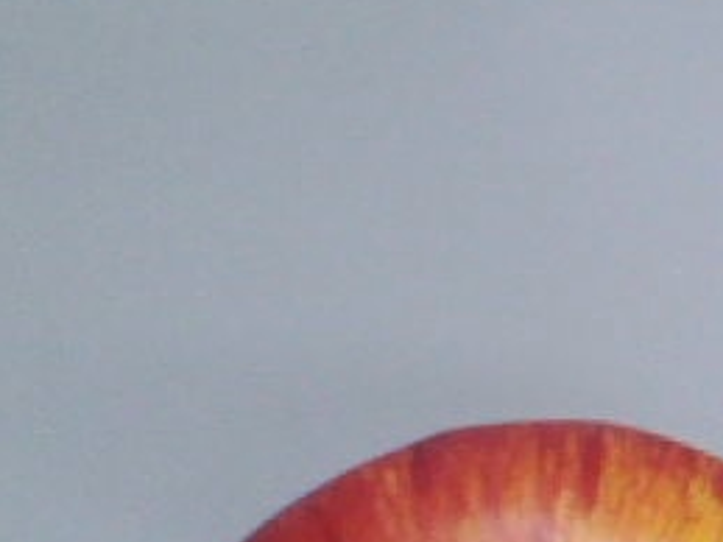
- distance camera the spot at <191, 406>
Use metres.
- Estimated at 0.193 metres.
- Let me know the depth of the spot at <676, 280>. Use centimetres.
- About 16.7 centimetres.
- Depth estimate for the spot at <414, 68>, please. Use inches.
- I'd say 6.8 inches.
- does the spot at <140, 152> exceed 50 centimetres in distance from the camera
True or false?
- False
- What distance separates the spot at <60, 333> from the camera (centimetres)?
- 19.8 centimetres.
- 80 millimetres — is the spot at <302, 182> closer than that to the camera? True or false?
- False
